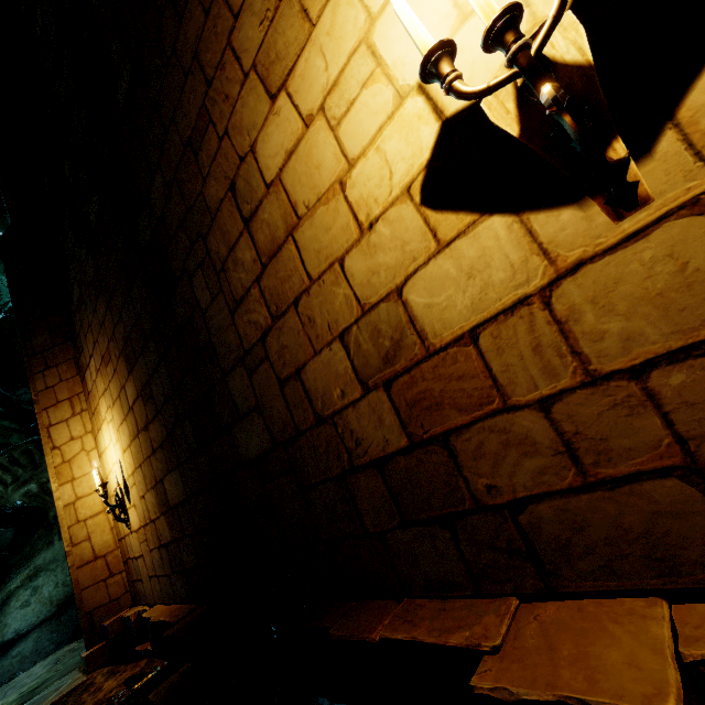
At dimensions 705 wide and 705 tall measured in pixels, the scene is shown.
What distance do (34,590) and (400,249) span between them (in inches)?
458

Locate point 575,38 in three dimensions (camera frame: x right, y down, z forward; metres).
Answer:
(0.64, -0.91, 1.01)

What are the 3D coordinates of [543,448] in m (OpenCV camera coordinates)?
(0.67, 0.34, 1.24)

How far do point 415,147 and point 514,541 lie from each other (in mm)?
1597

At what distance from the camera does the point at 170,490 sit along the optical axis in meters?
3.77

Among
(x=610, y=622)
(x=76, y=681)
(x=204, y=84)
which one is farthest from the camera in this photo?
(x=76, y=681)

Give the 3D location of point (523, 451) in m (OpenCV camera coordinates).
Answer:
(0.63, 0.36, 1.29)

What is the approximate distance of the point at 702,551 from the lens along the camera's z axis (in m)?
0.99

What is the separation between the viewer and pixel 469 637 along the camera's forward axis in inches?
50.5

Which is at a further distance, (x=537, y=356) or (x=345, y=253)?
(x=345, y=253)

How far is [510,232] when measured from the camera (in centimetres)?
122

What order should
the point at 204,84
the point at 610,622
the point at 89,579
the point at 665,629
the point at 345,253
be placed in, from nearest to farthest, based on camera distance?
the point at 665,629 → the point at 610,622 → the point at 345,253 → the point at 204,84 → the point at 89,579

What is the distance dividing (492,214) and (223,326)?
2.06 metres

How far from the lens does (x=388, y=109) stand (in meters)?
1.50

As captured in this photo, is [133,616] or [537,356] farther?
[133,616]

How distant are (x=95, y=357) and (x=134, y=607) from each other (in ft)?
12.5

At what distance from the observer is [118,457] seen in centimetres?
507

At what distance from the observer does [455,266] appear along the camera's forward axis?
1.38m

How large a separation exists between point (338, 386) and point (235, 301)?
1115 mm

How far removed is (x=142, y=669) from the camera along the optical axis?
4.27 metres

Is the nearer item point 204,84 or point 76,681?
point 204,84

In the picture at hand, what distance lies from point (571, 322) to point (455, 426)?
588 mm

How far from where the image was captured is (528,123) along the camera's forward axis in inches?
44.2
